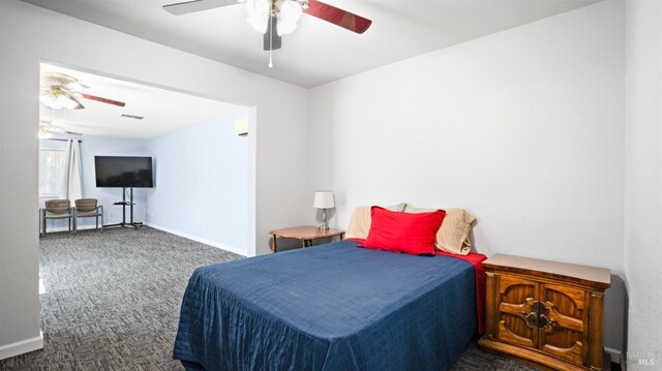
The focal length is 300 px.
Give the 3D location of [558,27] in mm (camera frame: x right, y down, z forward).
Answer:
(1769, -1233, 2357)

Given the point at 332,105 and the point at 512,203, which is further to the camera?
the point at 332,105

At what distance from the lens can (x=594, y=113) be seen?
221 centimetres

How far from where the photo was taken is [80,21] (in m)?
2.44

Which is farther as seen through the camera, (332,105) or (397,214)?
(332,105)

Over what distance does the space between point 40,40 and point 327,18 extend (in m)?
2.17

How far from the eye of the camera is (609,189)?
2.15 m

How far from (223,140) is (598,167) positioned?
5.44m

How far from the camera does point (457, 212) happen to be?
275 cm

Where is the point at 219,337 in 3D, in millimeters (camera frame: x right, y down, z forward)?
(-642, 877, 1746)

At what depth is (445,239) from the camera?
2.65 meters

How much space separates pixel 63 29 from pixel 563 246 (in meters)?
4.22

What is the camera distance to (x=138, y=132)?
25.0 feet

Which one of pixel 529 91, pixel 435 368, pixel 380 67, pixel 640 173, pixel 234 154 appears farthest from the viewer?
pixel 234 154

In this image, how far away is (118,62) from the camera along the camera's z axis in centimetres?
262

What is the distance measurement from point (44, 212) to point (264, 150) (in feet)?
22.4

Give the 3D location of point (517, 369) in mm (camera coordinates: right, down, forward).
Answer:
(1217, 1200, 1973)

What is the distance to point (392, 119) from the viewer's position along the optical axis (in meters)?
3.38

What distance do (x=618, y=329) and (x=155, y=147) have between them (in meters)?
9.50

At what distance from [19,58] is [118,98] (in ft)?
8.46

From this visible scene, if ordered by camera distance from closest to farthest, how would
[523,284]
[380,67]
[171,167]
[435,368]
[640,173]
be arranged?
[640,173], [435,368], [523,284], [380,67], [171,167]

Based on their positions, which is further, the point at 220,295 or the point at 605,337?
the point at 605,337

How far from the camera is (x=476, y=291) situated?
90.6 inches
